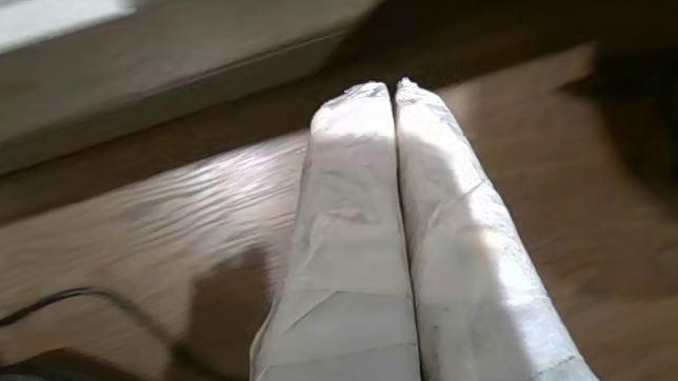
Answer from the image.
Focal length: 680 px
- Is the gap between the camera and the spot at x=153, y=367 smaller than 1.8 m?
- yes
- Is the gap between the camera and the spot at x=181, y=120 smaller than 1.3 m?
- yes
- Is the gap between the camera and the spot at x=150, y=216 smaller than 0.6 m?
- no
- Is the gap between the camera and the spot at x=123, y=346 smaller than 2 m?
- yes
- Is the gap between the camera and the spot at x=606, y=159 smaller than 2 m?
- yes
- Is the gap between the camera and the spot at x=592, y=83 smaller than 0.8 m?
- no
